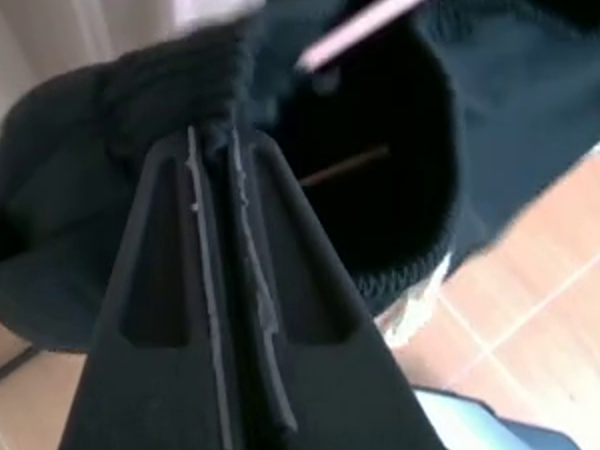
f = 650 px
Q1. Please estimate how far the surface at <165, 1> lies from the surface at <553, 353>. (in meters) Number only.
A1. 0.98

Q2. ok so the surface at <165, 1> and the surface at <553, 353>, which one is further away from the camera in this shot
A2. surface at <553, 353>

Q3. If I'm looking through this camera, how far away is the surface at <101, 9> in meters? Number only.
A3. 1.07

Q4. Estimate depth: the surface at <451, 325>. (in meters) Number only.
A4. 1.36

